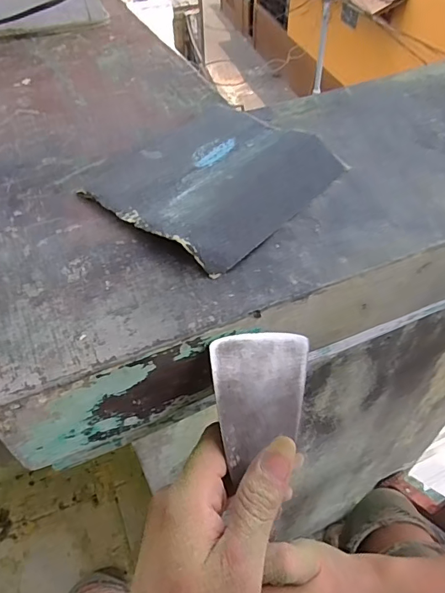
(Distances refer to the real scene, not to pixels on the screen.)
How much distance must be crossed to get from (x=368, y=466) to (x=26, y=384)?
2.405 feet

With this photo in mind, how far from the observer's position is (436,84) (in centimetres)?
40.2

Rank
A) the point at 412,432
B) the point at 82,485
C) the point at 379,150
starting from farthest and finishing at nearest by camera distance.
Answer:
the point at 82,485 → the point at 412,432 → the point at 379,150

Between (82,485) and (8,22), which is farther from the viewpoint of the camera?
(82,485)

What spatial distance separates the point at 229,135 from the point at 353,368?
264mm

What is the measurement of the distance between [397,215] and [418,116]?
141mm

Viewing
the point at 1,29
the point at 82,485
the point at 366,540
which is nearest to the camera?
the point at 1,29

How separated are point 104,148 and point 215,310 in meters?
0.18

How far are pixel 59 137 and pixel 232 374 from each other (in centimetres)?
24.3

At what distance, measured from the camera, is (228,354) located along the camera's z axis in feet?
0.75

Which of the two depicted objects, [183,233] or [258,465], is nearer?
[258,465]

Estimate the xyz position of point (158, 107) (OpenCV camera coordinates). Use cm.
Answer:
(-5.6, -16.5, 38.1)

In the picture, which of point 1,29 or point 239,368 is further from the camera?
point 1,29

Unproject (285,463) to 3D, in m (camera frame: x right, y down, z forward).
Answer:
(0.031, 0.083, 0.216)

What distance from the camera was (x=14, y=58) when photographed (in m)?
0.46

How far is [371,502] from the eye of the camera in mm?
611

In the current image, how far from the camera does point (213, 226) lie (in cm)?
25.1

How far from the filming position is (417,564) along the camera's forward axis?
25.8cm

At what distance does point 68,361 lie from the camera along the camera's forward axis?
0.21m

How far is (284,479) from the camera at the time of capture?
215 mm

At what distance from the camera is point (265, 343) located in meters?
0.24

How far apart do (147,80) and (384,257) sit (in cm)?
29.6

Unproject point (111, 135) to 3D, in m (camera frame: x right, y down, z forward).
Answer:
(-0.088, -0.128, 0.348)
